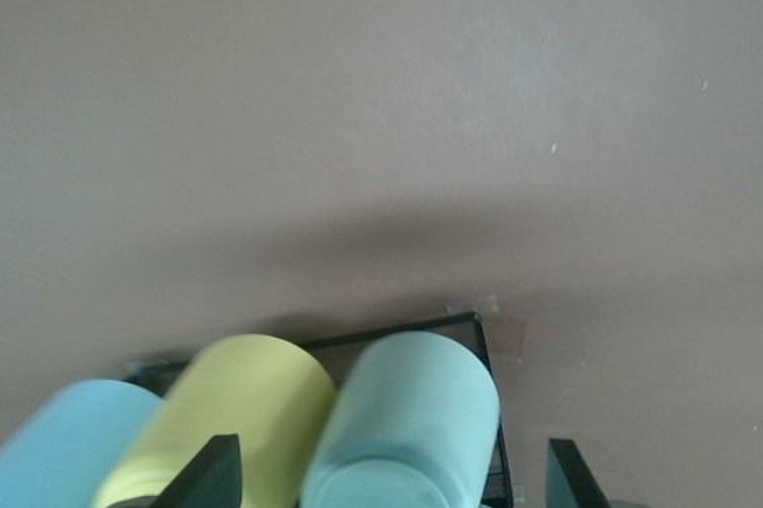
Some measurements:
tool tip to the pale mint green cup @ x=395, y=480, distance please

17 mm

